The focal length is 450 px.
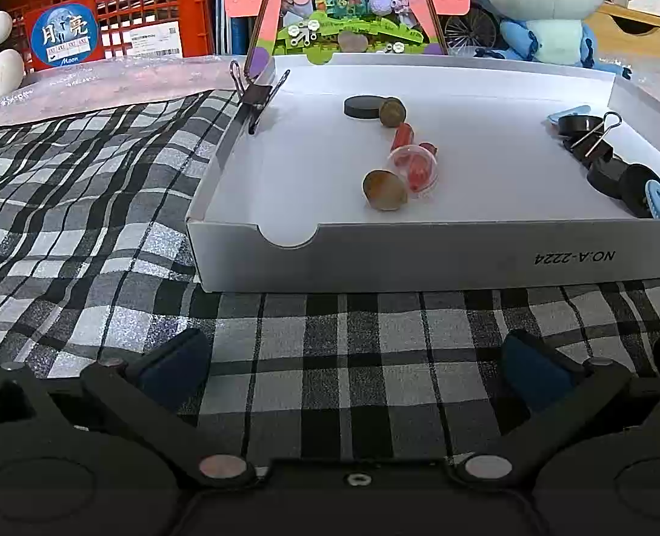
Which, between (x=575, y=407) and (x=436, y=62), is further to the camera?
(x=436, y=62)

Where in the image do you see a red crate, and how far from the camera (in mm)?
(131, 2), 402 mm

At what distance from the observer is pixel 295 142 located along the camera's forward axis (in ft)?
0.870

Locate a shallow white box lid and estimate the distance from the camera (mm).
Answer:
[482, 257], 162 mm

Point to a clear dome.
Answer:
(415,168)

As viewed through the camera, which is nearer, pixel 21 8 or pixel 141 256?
pixel 141 256

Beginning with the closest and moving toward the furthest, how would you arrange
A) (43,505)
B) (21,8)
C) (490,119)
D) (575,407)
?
(43,505), (575,407), (490,119), (21,8)

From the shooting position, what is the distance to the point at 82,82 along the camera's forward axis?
40.0 centimetres

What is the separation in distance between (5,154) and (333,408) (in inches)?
12.69

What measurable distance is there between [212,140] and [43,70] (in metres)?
0.360

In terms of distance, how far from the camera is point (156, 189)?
22.1 centimetres

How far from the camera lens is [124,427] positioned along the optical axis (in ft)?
0.234

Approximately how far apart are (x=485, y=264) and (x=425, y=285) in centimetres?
2.5

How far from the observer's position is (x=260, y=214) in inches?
8.30

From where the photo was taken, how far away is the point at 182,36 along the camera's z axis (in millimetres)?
426

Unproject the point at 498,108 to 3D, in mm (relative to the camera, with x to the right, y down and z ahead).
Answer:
(126, -118, 309)

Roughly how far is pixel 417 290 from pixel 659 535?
13.8cm

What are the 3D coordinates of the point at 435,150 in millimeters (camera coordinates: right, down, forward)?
(60, -66, 246)

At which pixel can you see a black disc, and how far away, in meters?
[362,107], 0.293 meters

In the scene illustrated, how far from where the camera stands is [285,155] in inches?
10.01

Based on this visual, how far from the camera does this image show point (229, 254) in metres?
0.165
